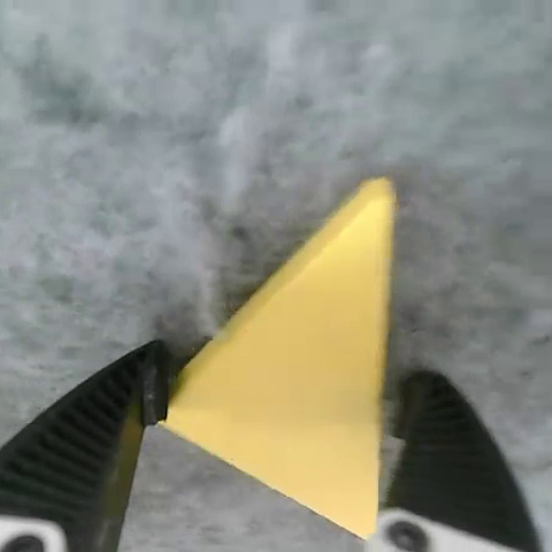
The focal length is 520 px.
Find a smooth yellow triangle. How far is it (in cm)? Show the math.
Location: (280, 396)
Edges: (203, 349), (385, 359)
Size in pixels = √((385 − 203)² + (359 − 349)²) = 182 px
Actual size ≈ 3.8 cm
Depth = focal length × actual size ÷ size in pixels = 520 × 3.8 ÷ 182 = 10.9 cm
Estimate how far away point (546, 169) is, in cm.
9.1
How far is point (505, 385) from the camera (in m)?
0.11
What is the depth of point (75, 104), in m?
0.10
